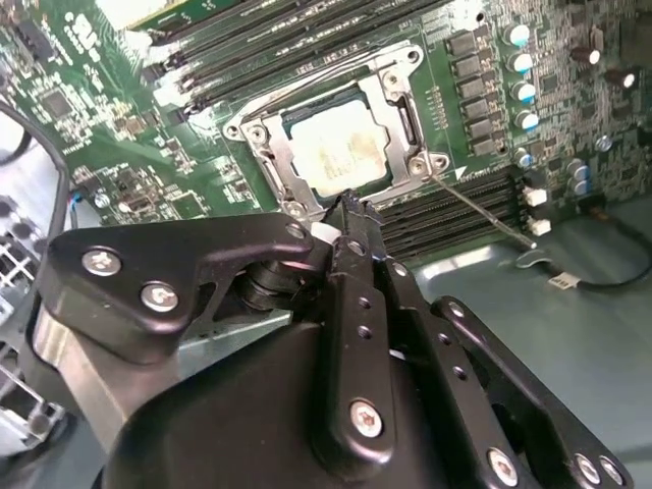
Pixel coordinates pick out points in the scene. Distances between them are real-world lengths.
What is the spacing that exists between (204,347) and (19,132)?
165 mm

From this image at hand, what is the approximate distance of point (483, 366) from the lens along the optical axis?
4.05 inches

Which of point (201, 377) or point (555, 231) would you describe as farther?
point (555, 231)

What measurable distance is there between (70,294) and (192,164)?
6.38 inches

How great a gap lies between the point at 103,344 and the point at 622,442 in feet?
0.564

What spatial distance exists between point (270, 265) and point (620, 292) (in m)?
0.175

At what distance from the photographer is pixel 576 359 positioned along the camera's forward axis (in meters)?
0.173

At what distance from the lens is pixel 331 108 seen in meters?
0.191

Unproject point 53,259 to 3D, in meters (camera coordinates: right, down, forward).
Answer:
(-0.044, 0.003, 0.065)

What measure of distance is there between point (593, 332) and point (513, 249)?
69 millimetres

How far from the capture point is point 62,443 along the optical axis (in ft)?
0.814

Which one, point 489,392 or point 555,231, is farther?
point 555,231

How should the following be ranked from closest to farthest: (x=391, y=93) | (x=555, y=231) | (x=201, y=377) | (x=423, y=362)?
(x=201, y=377), (x=423, y=362), (x=391, y=93), (x=555, y=231)

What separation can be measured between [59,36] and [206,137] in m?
0.076

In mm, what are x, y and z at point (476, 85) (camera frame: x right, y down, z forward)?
(71, -73, 186)

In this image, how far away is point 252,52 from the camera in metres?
0.182

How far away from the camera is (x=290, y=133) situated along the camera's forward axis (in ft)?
0.651

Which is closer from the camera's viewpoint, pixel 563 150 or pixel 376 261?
pixel 376 261

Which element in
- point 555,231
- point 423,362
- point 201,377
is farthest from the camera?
point 555,231

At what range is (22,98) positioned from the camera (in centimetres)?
19.6

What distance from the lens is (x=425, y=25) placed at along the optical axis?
7.03 inches

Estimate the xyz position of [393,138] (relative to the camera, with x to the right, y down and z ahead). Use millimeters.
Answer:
(34, -52, 200)

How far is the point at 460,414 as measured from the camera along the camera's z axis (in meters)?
0.071
